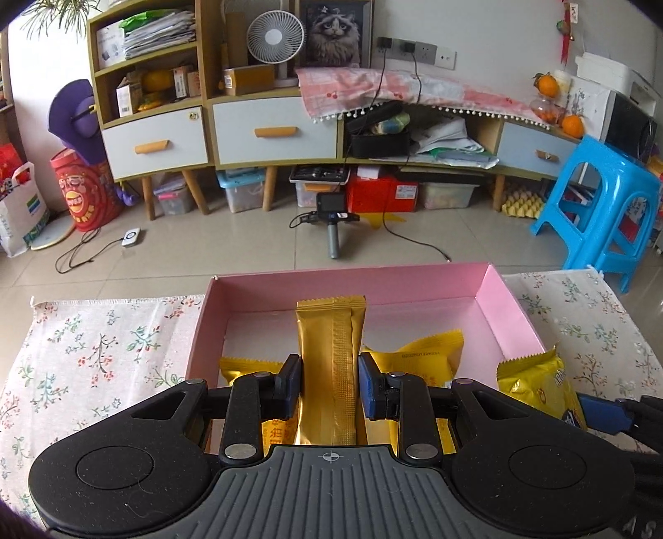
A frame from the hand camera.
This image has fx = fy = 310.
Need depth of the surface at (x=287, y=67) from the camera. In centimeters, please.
The surface at (x=287, y=67) sits about 82.2cm away.
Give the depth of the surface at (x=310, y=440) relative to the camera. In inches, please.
Somewhere near 4.7in.
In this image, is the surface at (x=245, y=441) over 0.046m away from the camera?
Yes.
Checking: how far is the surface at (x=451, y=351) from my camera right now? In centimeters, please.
About 19.5cm.
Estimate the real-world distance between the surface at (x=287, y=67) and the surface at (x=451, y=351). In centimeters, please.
They're about 101.2cm apart.
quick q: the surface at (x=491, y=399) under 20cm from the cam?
Yes.
